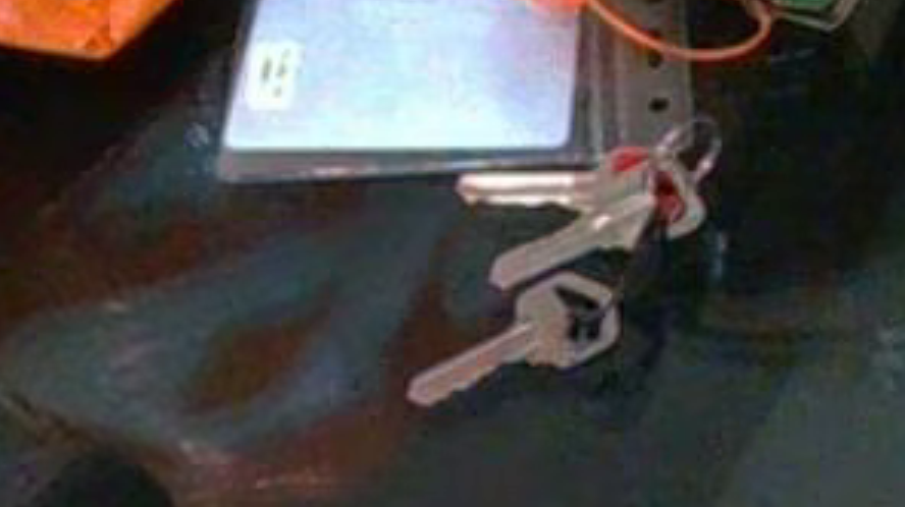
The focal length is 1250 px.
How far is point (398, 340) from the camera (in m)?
0.26
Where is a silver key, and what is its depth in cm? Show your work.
Pixel: (567, 316)
Edge pixels: (406, 389), (611, 301)
Span in the image = √((611 − 406)² + (389 − 301)²) = 223 px
Real span ≈ 4.5 cm
Distance = focal length × real span ÷ span in the image = 1250 × 4.5 ÷ 223 = 25.2 cm
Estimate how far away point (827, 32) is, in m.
0.28
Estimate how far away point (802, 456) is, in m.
0.24
